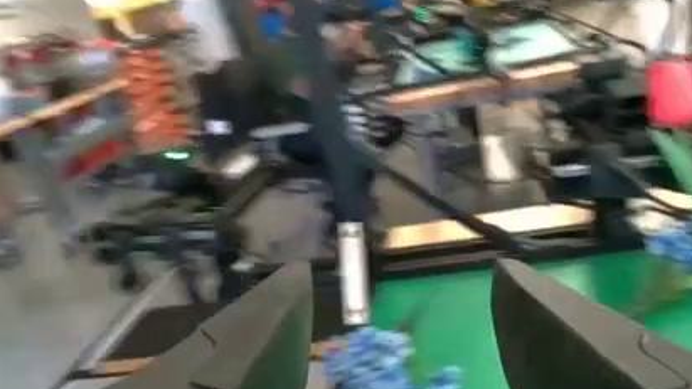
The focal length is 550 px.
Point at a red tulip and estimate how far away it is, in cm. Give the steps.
Pixel: (672, 74)
Edge pixels: (674, 58), (678, 127)
Span in pixels = √((678 - 674)² + (127 - 58)²) = 69 px
True span ≈ 7.1 cm
Distance = focal length × true span / span in pixels = 550 × 7.1 / 69 = 56.6 cm
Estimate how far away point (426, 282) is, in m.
0.854
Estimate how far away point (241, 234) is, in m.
0.887
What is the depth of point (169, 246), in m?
0.779
